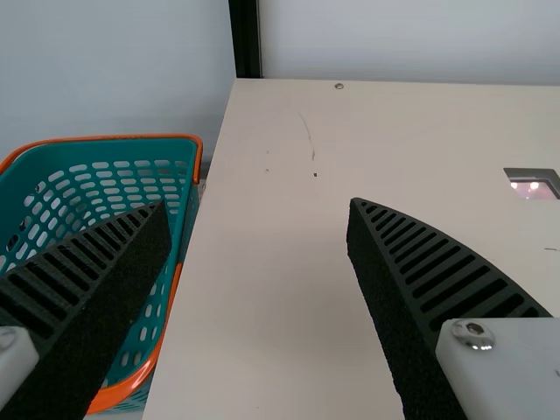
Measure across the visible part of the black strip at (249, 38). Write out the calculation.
Real size ≈ 4.1 cm
Endpoints: (233, 39), (259, 38)
Apparent size = √((259 - 233)² + (39 - 38)²) = 26 px
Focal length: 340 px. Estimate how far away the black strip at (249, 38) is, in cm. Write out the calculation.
Depth = focal length · real size / apparent size = 340 · 4.1 / 26 = 53.6 cm
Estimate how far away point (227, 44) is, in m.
0.565
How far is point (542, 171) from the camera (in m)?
0.415
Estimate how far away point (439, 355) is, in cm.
6.9
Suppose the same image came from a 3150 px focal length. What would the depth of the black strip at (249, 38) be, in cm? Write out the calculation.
Depth = focal length · real size / apparent size = 3150 · 4.1 / 26 = 496.7 cm
